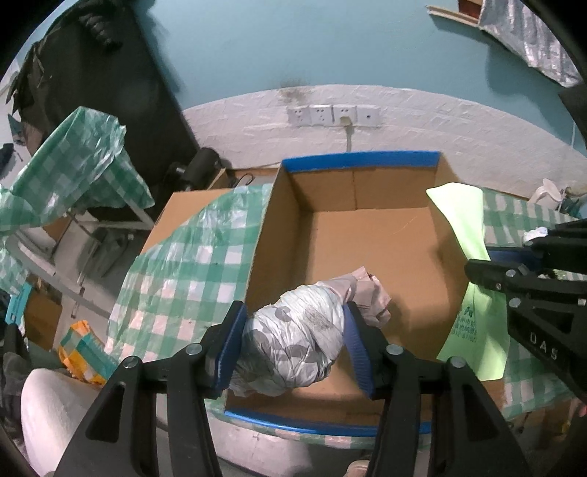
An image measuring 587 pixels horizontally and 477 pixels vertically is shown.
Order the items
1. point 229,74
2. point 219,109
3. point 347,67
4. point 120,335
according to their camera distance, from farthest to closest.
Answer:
point 219,109
point 229,74
point 347,67
point 120,335

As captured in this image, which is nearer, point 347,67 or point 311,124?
point 347,67

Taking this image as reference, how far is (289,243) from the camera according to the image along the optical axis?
0.31m

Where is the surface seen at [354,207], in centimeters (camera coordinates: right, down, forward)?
(9.8, -6.3, 34.3)

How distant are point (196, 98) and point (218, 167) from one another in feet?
1.12

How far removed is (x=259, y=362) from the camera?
9.4 centimetres

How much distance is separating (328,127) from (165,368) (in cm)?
86.1

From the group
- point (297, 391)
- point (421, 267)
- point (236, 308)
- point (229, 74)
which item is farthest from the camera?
point (229, 74)

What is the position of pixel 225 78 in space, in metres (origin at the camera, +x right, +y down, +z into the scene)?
(-0.248, -0.632, 0.638)

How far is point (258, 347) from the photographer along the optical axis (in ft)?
0.31

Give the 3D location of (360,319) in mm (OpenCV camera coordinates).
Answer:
(31, 33, 96)

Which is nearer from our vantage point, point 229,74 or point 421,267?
point 421,267

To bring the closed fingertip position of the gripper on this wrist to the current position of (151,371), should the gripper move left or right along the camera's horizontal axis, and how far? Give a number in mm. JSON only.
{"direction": "left", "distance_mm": 53}

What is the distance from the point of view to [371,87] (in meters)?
0.56

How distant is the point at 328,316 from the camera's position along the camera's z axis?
0.357 ft

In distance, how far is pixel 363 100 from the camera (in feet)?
2.01

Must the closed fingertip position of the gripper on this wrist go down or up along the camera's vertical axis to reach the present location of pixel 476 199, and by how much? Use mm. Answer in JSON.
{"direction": "up", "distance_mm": 74}

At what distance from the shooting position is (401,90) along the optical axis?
532 mm

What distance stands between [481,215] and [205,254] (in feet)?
1.28

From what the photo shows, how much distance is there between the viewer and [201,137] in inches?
36.06

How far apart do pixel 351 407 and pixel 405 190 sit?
0.30 meters

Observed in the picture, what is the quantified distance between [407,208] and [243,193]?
29.2 cm

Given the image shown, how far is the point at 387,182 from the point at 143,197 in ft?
2.05

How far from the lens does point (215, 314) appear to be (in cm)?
31.7

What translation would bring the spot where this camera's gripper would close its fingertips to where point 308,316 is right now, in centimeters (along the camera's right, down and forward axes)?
(0.8, -0.1, -2.3)

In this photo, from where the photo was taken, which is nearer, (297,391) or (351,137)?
(297,391)

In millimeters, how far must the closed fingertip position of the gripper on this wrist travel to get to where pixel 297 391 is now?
162
